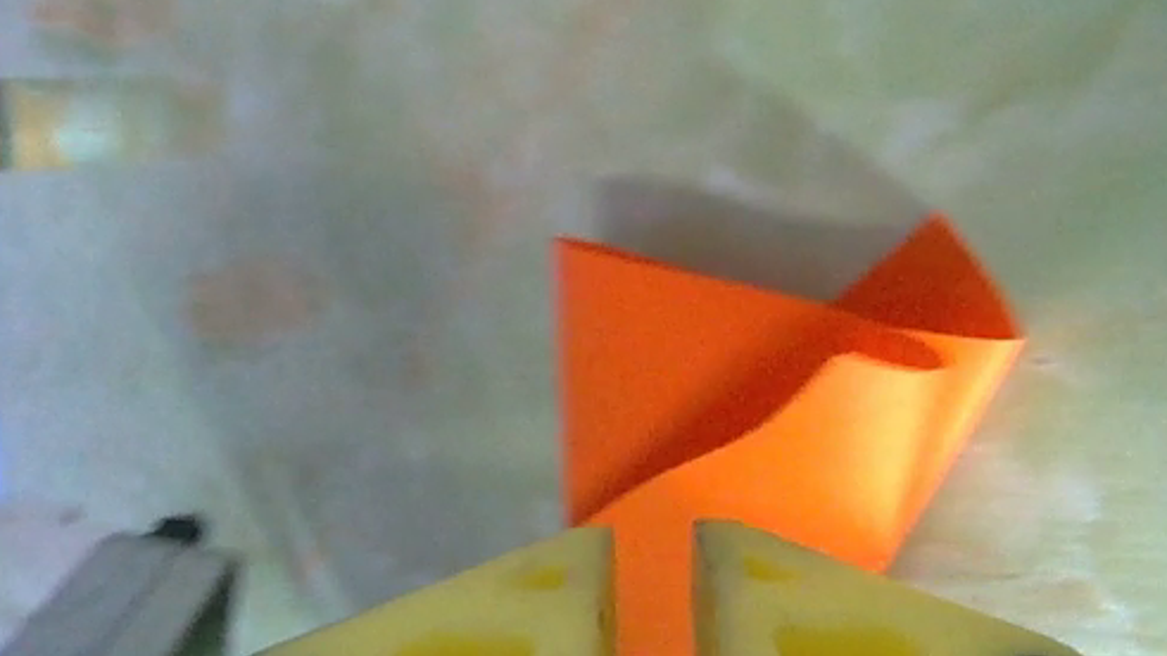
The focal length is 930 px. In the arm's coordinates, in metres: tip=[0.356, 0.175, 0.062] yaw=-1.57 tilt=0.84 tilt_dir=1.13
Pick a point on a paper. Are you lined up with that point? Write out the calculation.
Paper: at (806, 419)
Where the gripper would land if lowered straight down: (902, 440)
Offset right in the image ~ -0.015 m
Offset up in the image ~ 0.000 m
Image right, in the arm's axes = (cos(yaw), sin(yaw)) = (cos(-1.57), sin(-1.57)) = (0.001, -1.000)
Image up, in the arm's axes = (-sin(yaw), cos(yaw)) = (1.000, 0.001)
Move = offset right * image right + offset up * image up = -0.015 * (0.001, -1.000) + 0.000 * (1.000, 0.001) = (0.000, 0.015) m
New position = tip + move = (0.356, 0.175) + (0.000, 0.015) = (0.356, 0.190) m
Distance to move = sqrt(0.000**2 + 0.015**2) = 0.015 m
Lined up (within 0.02 m)? 0.015 < 0.02, so yes
